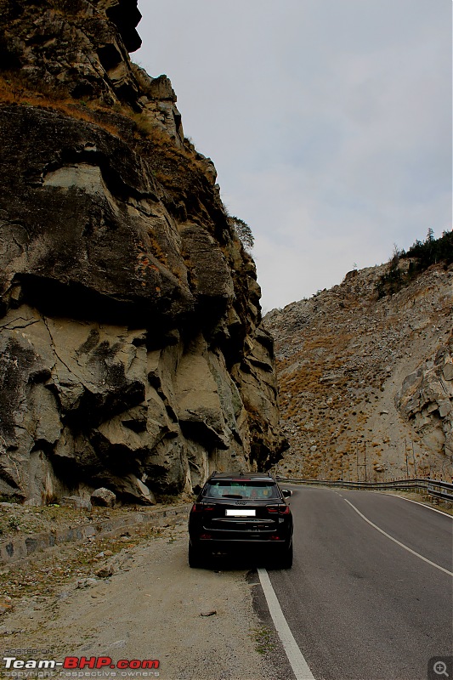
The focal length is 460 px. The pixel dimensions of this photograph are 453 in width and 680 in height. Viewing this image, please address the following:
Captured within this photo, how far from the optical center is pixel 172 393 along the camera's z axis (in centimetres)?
1686

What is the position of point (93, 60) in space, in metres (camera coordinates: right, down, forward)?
(-5.70, -12.00, 19.75)

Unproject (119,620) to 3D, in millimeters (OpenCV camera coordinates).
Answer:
(-1131, 2967, 4855)

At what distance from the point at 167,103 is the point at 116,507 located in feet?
70.9

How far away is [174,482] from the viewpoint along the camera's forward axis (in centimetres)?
1533

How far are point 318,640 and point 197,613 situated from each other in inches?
56.2

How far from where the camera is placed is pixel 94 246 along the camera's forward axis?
1358cm

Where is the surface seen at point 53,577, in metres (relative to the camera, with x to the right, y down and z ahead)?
(-2.45, 3.37, 6.52)

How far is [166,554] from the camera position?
27.6 feet

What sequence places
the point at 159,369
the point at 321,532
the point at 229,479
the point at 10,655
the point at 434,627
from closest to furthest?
the point at 10,655
the point at 434,627
the point at 229,479
the point at 321,532
the point at 159,369

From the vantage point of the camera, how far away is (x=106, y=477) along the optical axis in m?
13.6

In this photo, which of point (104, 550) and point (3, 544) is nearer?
point (3, 544)

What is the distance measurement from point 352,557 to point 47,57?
2153cm

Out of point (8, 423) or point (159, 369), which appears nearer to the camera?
point (8, 423)

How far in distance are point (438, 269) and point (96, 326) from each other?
2964 inches

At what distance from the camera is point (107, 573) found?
22.1 feet

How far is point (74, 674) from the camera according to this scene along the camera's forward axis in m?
3.70

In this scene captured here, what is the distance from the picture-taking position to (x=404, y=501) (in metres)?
22.7

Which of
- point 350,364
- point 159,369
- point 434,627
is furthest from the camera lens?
point 350,364

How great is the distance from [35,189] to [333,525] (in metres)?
13.3

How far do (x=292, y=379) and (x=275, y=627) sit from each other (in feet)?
210

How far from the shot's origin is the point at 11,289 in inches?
480
